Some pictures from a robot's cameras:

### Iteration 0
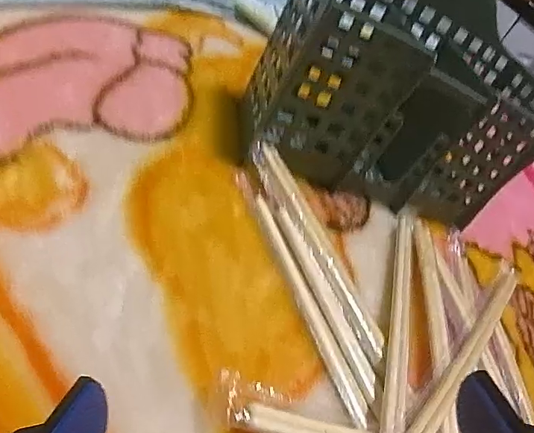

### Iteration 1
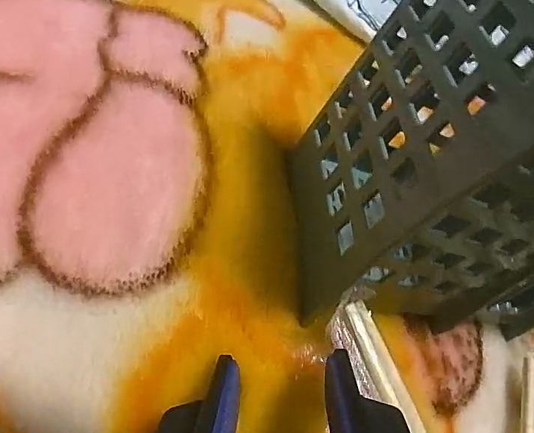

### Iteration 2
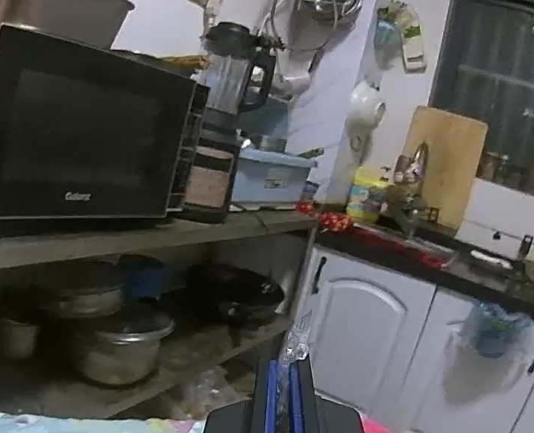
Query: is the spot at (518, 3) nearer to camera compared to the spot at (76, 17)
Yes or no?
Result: No.
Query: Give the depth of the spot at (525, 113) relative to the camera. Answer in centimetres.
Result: Roughly 178.8 cm.
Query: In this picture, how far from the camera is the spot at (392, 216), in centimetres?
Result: Looks like 189.6 cm.
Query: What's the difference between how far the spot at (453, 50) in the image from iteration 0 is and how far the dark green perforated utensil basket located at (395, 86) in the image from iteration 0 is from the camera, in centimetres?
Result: Looks like 4.5 cm.
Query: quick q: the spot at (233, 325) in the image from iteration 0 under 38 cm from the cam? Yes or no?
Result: Yes.
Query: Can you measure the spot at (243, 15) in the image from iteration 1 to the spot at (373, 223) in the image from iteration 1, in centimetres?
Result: My estimate is 14.5 cm.
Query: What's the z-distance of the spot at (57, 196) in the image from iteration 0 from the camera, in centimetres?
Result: 18.6 cm from the camera.
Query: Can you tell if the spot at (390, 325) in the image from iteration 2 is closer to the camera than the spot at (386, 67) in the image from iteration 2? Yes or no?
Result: Yes.
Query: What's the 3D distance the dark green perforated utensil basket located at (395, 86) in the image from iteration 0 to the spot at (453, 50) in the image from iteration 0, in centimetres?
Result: ~8.2 cm
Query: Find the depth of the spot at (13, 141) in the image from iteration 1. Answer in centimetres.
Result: Close to 12.2 cm.
